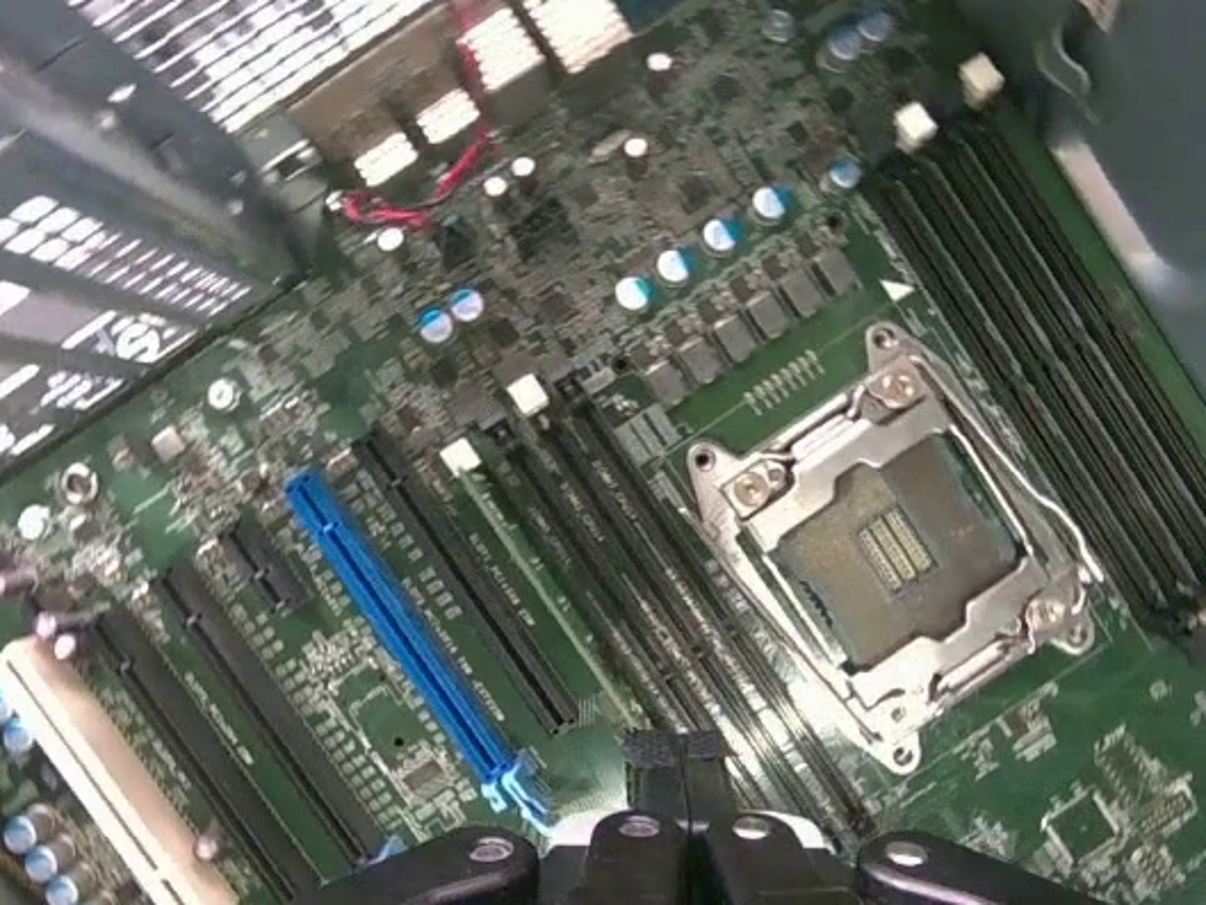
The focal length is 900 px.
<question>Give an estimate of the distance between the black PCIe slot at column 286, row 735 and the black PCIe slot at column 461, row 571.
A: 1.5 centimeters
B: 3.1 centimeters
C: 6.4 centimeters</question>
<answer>C</answer>
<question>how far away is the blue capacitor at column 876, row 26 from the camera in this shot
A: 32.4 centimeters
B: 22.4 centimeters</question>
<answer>B</answer>
